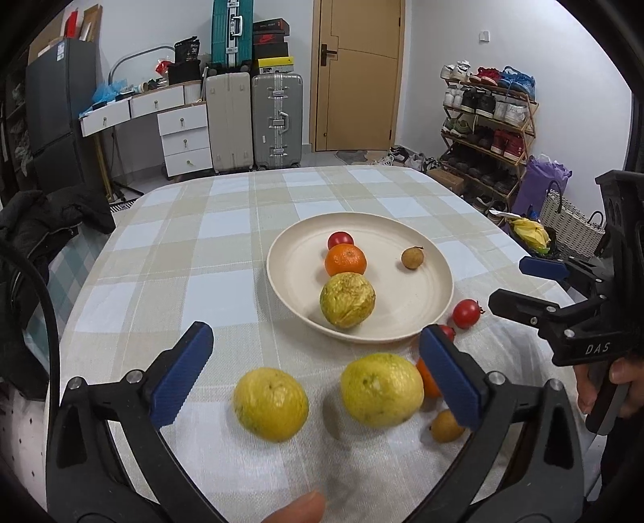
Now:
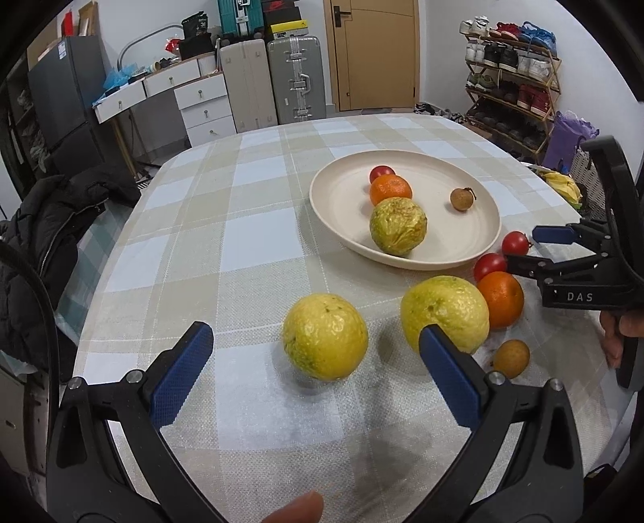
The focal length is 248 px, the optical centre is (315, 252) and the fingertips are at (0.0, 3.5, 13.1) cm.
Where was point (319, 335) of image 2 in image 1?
[262, 408]
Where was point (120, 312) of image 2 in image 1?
[90, 354]
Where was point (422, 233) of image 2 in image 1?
[368, 309]
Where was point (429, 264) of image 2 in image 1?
[372, 340]
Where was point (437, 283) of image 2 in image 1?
[373, 360]
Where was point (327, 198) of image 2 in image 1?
[284, 263]
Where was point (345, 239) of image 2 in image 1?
[295, 312]
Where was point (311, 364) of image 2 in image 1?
[256, 429]
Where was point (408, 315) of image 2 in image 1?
[346, 386]
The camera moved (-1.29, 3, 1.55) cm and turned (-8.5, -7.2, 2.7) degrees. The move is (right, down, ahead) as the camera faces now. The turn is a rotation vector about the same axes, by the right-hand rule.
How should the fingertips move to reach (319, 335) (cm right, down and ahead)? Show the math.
In image 1: (262, 408)
Lens distortion: too large to triangulate
Depth ~ 12.1 cm
Right of the camera ~ 0.2 cm
Down from the camera ~ 4.2 cm
From the fingertips = (right, down, depth) - fingertips = (0.2, 4.2, 12.1) - (0.0, 3.5, 13.1) = (0.2, 0.7, -1.0) cm
Between the fingers? yes
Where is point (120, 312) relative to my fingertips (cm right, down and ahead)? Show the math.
In image 1: (90, 354)
Lens distortion: too large to triangulate
Depth ~ 19.4 cm
Right of the camera ~ -20.3 cm
Down from the camera ~ 6.2 cm
From the fingertips = (right, down, depth) - fingertips = (-20.3, 6.2, 19.4) - (0.0, 3.5, 13.1) = (-20.3, 2.7, 6.3) cm
Between the fingers? no
